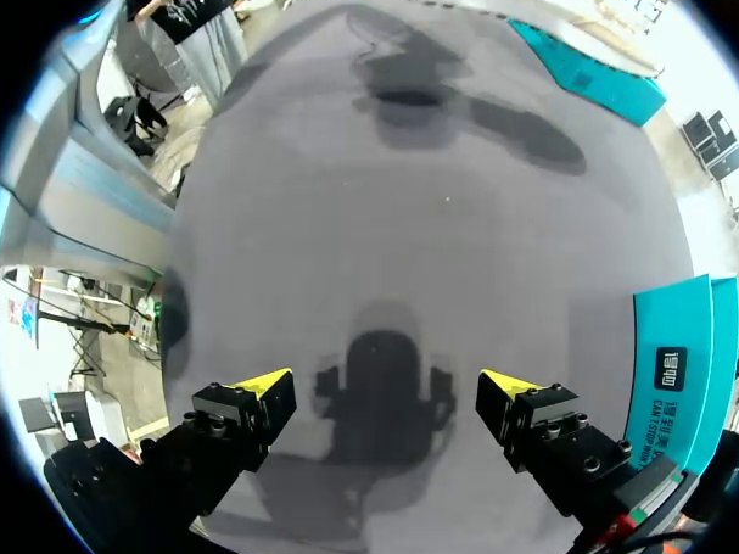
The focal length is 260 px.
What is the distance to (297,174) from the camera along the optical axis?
273mm

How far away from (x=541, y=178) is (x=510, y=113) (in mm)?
117

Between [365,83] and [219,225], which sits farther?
[365,83]

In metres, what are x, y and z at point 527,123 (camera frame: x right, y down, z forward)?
(0.224, -0.226, 0.269)

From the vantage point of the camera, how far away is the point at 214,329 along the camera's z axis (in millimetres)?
244

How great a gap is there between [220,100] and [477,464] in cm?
65.9

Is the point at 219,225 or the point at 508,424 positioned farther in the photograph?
the point at 219,225

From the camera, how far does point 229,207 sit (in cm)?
27.2

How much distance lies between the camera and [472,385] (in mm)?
215

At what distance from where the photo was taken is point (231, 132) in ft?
0.99

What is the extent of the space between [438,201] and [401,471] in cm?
28.4

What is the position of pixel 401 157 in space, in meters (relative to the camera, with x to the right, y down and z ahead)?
(0.034, -0.136, 0.267)

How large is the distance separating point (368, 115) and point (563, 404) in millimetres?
345

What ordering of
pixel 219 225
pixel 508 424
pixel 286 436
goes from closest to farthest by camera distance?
1. pixel 508 424
2. pixel 286 436
3. pixel 219 225

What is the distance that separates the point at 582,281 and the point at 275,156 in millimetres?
403

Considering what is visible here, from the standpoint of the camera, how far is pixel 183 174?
2.604 ft

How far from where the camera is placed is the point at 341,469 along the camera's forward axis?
0.21 meters

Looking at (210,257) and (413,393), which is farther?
(210,257)

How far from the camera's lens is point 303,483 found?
20.5 cm

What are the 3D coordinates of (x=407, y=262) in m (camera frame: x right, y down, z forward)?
(0.036, -0.014, 0.243)

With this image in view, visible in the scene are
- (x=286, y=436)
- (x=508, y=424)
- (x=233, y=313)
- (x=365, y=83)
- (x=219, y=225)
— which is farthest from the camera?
(x=365, y=83)

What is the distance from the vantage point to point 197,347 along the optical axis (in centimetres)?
24.1

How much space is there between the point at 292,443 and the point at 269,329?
0.403ft
